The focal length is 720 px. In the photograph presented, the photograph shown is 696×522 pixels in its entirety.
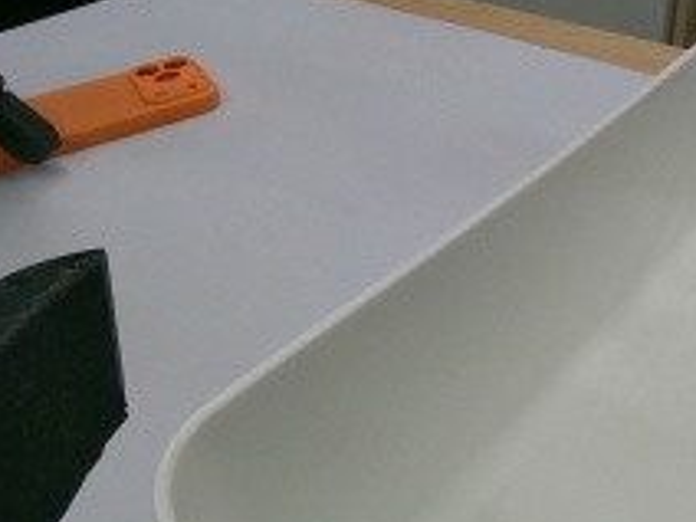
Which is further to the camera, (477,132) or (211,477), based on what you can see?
(477,132)

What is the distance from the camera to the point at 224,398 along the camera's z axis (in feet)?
0.454

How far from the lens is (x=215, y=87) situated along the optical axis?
1.503ft

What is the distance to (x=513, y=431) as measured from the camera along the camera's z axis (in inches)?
9.01

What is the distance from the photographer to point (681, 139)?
0.829 feet

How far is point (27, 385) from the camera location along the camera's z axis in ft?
0.238

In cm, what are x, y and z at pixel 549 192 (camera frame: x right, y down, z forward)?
(5.6, -1.9, 19.4)

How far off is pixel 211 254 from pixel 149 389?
8.1cm

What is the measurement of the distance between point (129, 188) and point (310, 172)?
0.098m

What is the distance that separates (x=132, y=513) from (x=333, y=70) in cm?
33.6

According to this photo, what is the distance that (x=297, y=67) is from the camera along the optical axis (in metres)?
0.499

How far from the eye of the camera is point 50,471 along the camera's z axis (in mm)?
77

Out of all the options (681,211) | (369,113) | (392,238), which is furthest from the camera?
(369,113)

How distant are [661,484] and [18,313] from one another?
198 mm

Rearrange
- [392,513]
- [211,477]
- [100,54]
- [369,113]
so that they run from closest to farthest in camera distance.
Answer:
[211,477]
[392,513]
[369,113]
[100,54]

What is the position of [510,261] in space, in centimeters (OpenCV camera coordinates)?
(4.5, 0.0, 19.3)

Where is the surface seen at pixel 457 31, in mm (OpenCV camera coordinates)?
(83, -171, 519)

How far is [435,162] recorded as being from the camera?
0.378 metres

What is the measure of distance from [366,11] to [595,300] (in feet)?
1.306

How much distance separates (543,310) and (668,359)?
6.4 cm

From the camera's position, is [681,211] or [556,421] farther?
[681,211]

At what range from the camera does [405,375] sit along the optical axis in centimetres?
17.8

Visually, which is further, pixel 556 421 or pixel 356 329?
pixel 556 421
